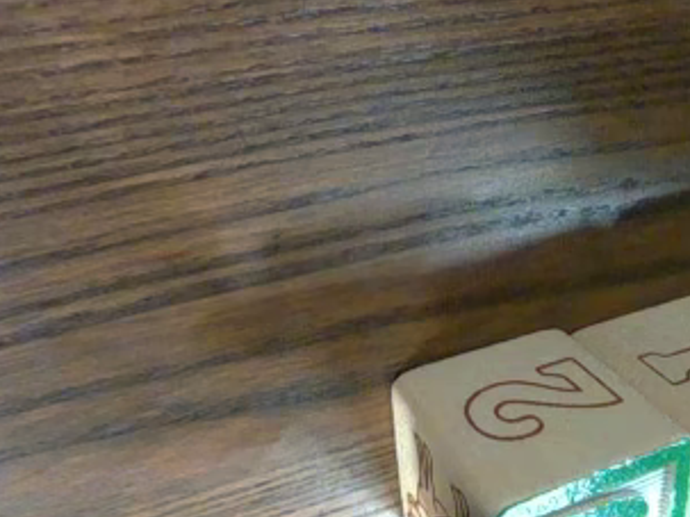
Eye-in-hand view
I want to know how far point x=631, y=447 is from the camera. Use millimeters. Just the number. 85
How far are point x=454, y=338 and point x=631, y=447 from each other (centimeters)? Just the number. 3.2
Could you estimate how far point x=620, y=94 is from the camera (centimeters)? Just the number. 10.2
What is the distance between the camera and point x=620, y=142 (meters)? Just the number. 0.105
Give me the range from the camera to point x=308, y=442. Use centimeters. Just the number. 10.7
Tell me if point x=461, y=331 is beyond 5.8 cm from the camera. yes
